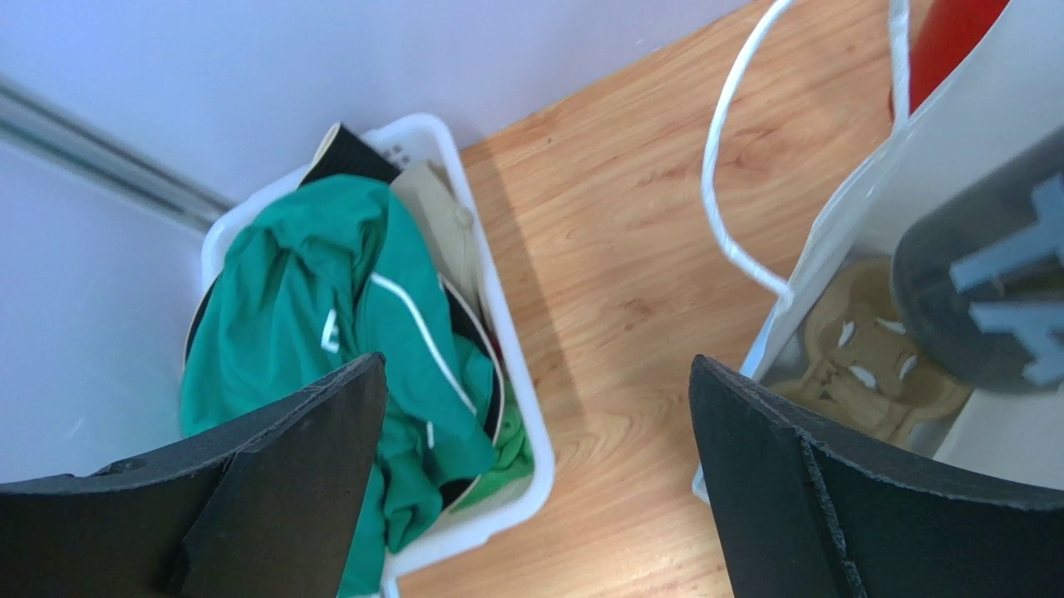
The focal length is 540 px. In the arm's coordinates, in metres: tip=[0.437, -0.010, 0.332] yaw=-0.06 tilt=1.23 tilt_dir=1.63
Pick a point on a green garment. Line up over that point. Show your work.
Green garment: at (327, 296)
Where the gripper would land: (662, 452)
Gap right in the image ≈ -0.188 m
Gap up in the image ≈ 0.088 m
Image right, in the arm's axes = (cos(yaw), sin(yaw)) = (cos(-0.06), sin(-0.06)) = (0.998, -0.060)
Image up, in the arm's axes = (-sin(yaw), cos(yaw)) = (0.060, 0.998)
Move = gap right * image right + gap up * image up = -0.188 * (0.998, -0.060) + 0.088 * (0.060, 0.998) = (-0.182, 0.099) m
New position = tip + move = (0.437, -0.010) + (-0.182, 0.099) = (0.255, 0.089) m
Distance to move = sqrt((-0.182)^2 + 0.099^2) = 0.207 m
Lined up already (within 0.02 m)? 0.207 >= 0.02, so no
